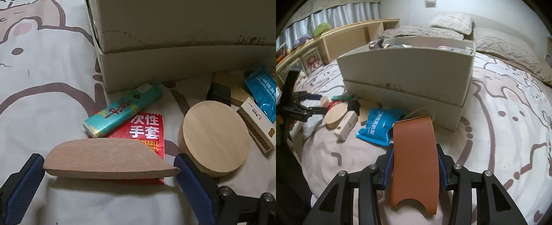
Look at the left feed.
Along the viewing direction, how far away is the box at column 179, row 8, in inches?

4 in

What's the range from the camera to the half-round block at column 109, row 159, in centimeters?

10 cm

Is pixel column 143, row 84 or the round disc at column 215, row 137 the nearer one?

the round disc at column 215, row 137

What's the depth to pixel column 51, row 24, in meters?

0.25 m

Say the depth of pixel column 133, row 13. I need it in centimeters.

11 cm

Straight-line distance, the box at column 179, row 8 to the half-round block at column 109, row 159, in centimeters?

12 cm

